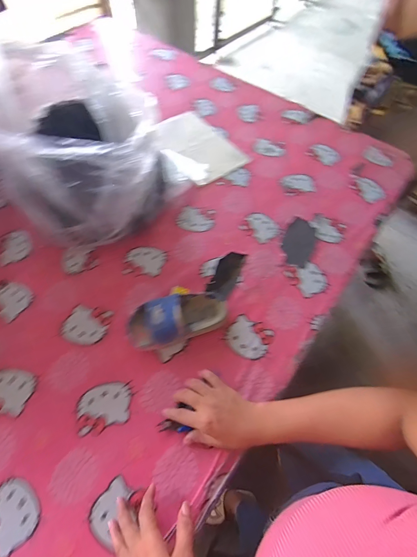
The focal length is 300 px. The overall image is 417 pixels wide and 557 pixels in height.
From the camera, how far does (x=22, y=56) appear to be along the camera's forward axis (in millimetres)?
576

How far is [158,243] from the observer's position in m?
0.63

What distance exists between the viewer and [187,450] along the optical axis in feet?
1.48

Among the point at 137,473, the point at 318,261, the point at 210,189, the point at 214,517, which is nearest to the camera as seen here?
the point at 137,473

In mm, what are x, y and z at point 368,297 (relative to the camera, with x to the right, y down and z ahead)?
(834, 99, 1560)

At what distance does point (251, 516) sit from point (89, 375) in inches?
36.54

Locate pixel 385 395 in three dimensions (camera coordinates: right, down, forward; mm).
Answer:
(213, 140, 358)

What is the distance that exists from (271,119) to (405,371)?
4.342ft

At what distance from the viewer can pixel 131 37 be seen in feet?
6.71

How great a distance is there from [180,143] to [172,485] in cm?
80.5

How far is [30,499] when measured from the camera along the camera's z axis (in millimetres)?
416

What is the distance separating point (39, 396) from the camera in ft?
1.56

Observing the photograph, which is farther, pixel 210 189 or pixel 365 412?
pixel 210 189

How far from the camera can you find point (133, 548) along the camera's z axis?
0.35 m

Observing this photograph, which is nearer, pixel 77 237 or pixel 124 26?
pixel 77 237

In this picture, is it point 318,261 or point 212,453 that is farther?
point 318,261

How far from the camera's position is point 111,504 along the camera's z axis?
0.42 meters

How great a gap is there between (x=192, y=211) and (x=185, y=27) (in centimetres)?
181.8

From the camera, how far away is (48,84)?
1.962 feet

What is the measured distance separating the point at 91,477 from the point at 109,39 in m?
2.59

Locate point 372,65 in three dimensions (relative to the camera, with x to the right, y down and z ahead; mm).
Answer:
(521, -675, 948)

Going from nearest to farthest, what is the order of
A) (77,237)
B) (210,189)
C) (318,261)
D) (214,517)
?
(77,237) → (318,261) → (210,189) → (214,517)

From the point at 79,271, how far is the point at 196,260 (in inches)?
9.20
